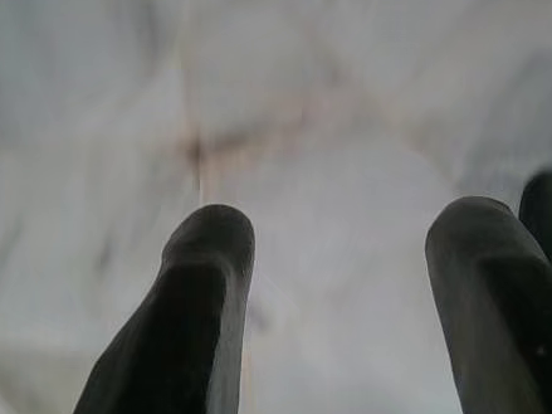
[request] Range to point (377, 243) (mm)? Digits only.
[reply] 615
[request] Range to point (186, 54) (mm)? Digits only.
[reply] 676
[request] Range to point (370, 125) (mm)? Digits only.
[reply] 608
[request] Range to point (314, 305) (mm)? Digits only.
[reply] 640
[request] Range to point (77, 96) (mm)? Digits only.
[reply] 778
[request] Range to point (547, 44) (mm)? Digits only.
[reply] 550
